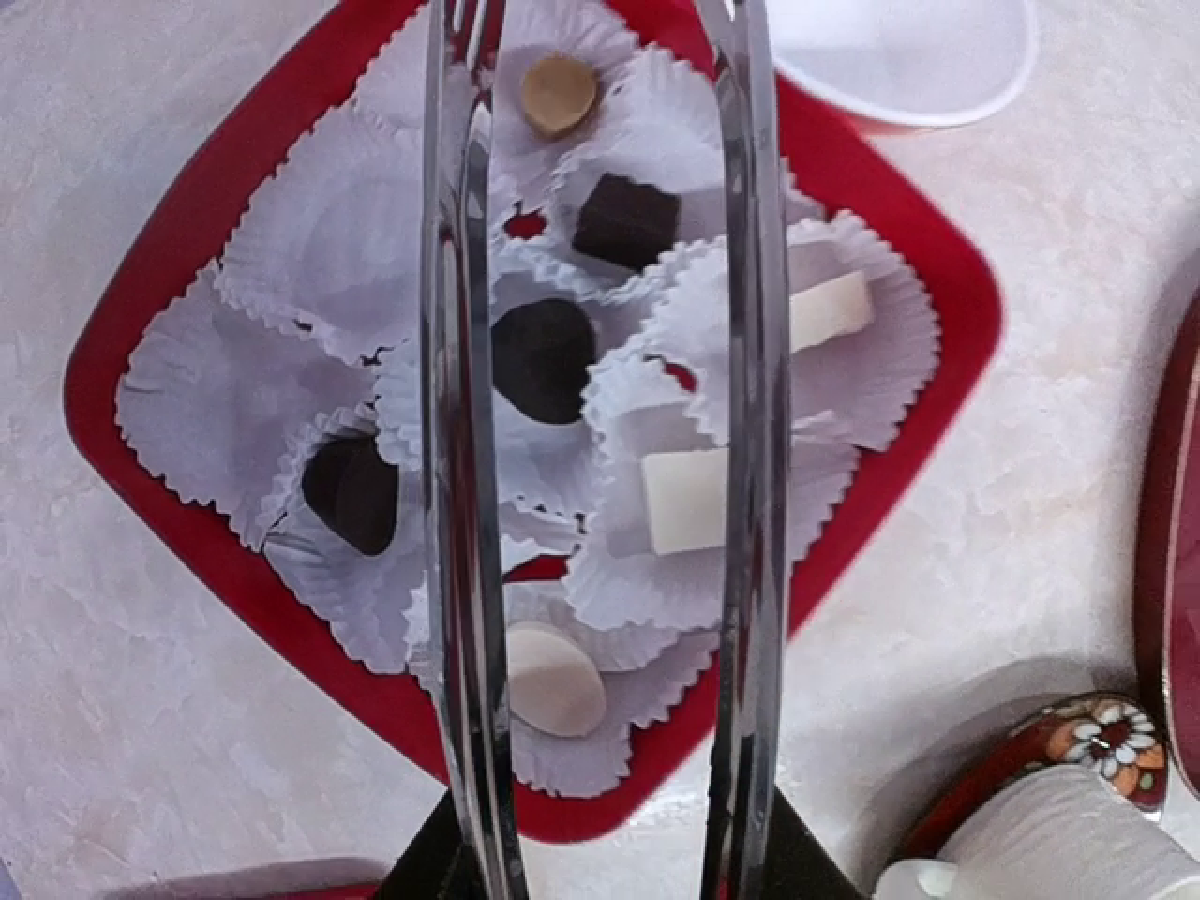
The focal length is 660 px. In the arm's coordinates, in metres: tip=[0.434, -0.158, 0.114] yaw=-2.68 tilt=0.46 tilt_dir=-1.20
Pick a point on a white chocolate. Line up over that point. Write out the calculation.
White chocolate: pixel (555, 689)
Where the gripper would land: (594, 637)
Error right in the picture ~ -0.011 m
Error up in the picture ~ -0.016 m
Picture right, in the arm's axes = (cos(yaw), sin(yaw)) = (cos(-2.68), sin(-2.68)) = (-0.895, -0.445)
Picture up, in the arm's axes = (-sin(yaw), cos(yaw)) = (0.445, -0.895)
Move = error right * picture right + error up * picture up = -0.011 * (-0.895, -0.445) + (-0.016) * (0.445, -0.895) = (0.003, 0.019) m
Target = tip + move = (0.434, -0.158) + (0.003, 0.019) = (0.437, -0.139) m
Distance to move = sqrt(0.003**2 + 0.019**2) = 0.019 m
Lined up to begin with (within 0.02 m)? 0.019 < 0.02, so yes
